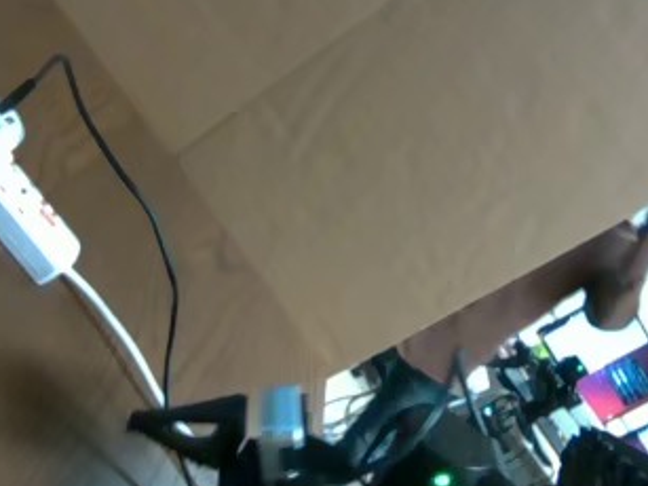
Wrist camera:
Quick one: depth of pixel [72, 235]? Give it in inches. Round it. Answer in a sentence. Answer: From the lens, pixel [72, 235] is about 23 in away.
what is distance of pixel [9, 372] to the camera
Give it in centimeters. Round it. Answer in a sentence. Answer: Pixel [9, 372] has a depth from the camera of 46 cm.
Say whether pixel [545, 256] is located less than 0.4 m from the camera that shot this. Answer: no
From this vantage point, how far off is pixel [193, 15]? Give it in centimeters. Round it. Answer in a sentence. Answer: The camera sees pixel [193, 15] at a depth of 89 cm.
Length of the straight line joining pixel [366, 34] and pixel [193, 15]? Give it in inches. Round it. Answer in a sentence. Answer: Between pixel [366, 34] and pixel [193, 15], the distance is 9 in.
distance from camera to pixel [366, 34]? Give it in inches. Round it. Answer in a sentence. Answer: Along the camera's viewing axis, pixel [366, 34] is 35 in out.
